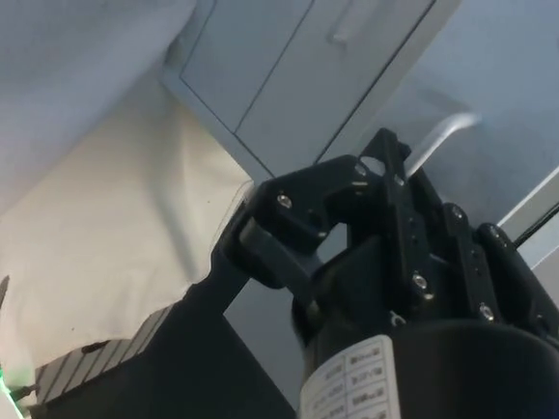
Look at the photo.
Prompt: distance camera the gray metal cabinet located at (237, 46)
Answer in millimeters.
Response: Along the camera's viewing axis, the gray metal cabinet located at (237, 46) is 481 millimeters out.

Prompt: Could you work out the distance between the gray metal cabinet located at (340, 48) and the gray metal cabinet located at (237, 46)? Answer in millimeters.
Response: The real-world distance between the gray metal cabinet located at (340, 48) and the gray metal cabinet located at (237, 46) is approximately 97 millimeters.

